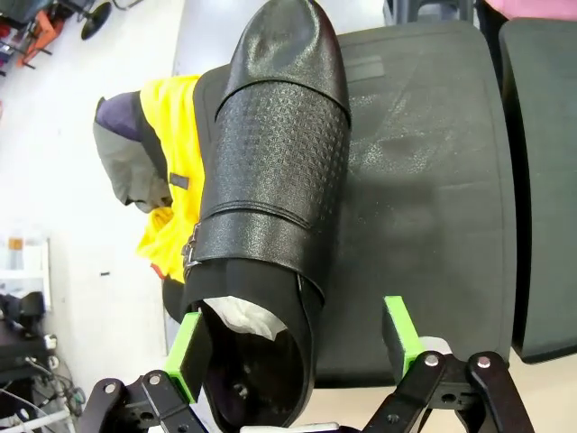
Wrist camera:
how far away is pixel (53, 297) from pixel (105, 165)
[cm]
177.7

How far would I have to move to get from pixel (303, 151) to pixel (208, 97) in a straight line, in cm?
10.9

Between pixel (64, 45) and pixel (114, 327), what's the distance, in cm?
244.1

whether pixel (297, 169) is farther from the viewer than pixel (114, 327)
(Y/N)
N

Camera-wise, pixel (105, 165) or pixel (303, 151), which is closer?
pixel (303, 151)

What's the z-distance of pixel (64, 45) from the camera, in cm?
210.0

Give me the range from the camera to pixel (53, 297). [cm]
180.6

